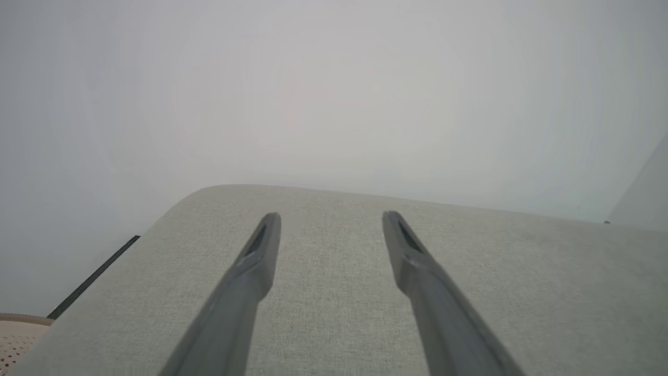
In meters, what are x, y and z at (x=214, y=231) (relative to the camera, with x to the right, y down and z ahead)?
(-0.154, 0.066, 0.334)

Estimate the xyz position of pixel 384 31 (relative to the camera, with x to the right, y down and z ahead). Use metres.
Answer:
(0.094, -0.268, 0.451)

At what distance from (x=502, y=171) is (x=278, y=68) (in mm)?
560

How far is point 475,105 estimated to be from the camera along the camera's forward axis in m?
0.530

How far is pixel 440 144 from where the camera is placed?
574 mm

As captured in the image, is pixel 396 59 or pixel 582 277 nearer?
pixel 582 277

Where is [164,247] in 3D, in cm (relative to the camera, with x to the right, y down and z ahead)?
(-20.4, 8.1, 30.7)

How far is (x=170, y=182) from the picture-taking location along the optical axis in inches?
24.81

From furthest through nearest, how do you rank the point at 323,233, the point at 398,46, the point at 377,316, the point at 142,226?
1. the point at 142,226
2. the point at 398,46
3. the point at 323,233
4. the point at 377,316

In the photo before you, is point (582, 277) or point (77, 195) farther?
point (77, 195)

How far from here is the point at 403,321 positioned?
0.238 meters

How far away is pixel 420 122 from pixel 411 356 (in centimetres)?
45.4

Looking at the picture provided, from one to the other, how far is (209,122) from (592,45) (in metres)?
0.791

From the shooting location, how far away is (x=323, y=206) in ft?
1.294

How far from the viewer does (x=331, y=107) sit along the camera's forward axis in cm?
53.8

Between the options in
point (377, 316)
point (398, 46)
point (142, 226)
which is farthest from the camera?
point (142, 226)

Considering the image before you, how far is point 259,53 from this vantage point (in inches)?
18.98

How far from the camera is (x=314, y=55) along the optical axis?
481 mm

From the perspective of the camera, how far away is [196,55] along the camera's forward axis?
1.588 feet

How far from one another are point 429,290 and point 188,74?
588mm

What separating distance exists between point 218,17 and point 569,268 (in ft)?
2.159

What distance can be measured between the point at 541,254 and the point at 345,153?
392 millimetres

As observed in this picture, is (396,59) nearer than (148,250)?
No
